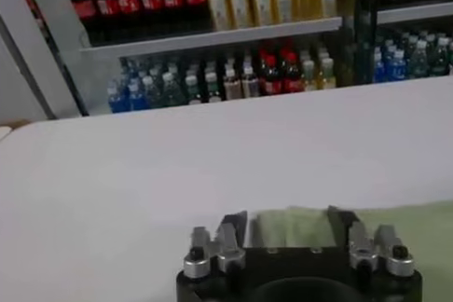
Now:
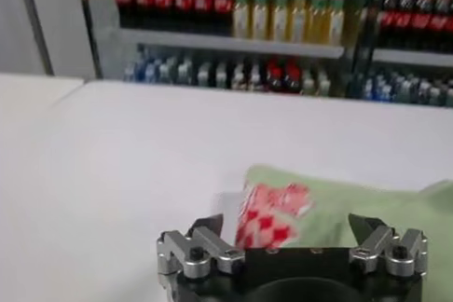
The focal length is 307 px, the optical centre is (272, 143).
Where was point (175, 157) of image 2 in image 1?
[107, 234]
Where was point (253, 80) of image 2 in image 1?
[247, 74]
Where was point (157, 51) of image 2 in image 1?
[140, 62]
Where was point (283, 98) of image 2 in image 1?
[265, 102]
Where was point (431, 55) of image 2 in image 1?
[446, 4]
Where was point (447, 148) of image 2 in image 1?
out of view
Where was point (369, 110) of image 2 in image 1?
[383, 97]
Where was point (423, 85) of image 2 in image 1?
[442, 40]
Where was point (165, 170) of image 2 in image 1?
[88, 261]
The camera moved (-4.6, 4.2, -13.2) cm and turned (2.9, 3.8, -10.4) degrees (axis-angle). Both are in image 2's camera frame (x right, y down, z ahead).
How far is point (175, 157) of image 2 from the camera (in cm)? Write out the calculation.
In image 1: (107, 234)
Lens distortion: small
Without the rotation = (107, 234) rotated by (-2.9, -3.8, 10.4) degrees = (61, 220)
Shift in x = 61 - 175 = -114 px
Pixels from centre = 61 - 272 = -211 px
Depth = (focal length * move right - pixels from centre * move ahead) / shift = (307 * (-4.6) - (-211) * (-13.2)) / (-114) = (-1412.2 - 2785.2) / (-114) = -4197.4 / (-114) = 36.8 cm
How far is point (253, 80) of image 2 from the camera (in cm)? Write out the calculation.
In image 1: (247, 74)
Lens distortion: small
Without the rotation = (247, 74) rotated by (-2.9, -3.8, 10.4) degrees = (238, 85)
Shift in x = 238 - 253 = -15 px
Pixels from centre = 238 - 272 = -34 px
Depth = (focal length * move right - pixels from centre * move ahead) / shift = (307 * (-4.6) - (-34) * (-13.2)) / (-15) = (-1412.2 - 448.8) / (-15) = -1861 / (-15) = 124.1 cm
